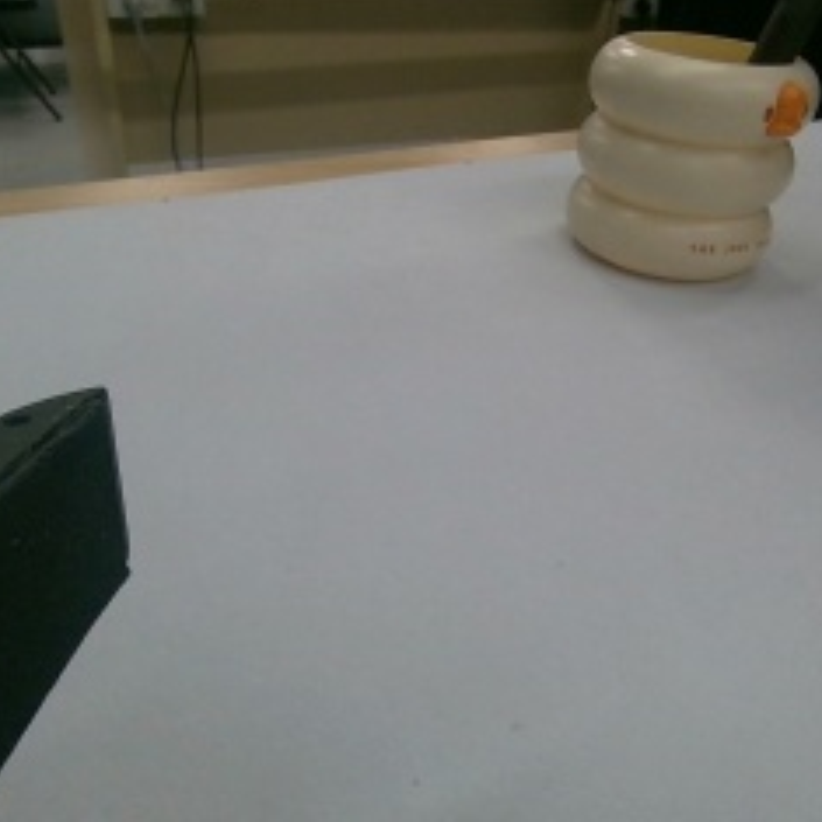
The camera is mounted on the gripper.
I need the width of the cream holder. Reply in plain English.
95 mm, roughly.
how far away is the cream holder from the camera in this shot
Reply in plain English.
It's about 336 mm away.
